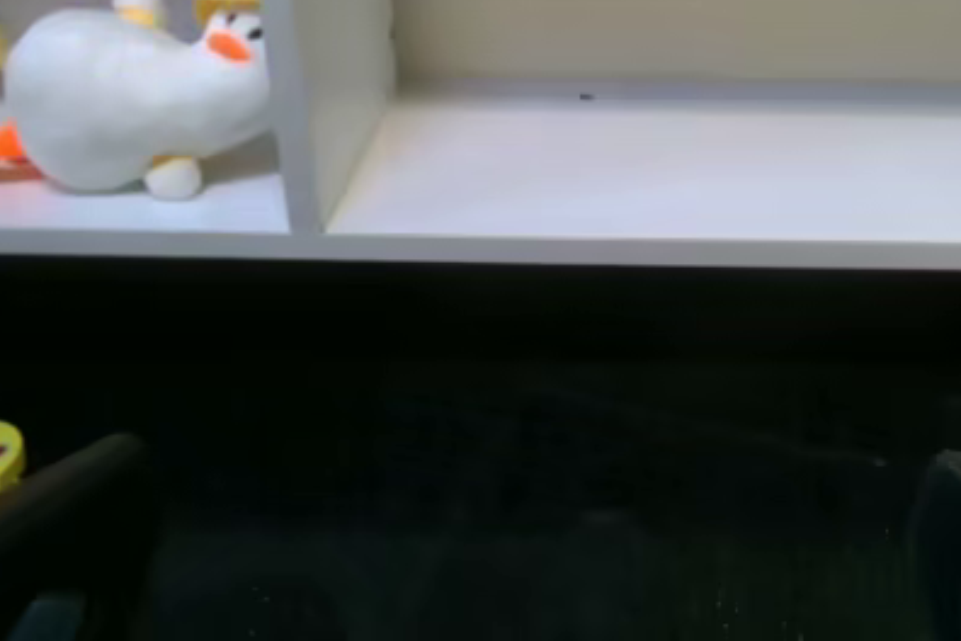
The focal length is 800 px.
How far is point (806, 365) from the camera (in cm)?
36.1
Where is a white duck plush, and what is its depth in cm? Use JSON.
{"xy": [134, 103], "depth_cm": 30.0}
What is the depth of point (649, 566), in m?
0.274
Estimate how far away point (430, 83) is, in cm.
46.5
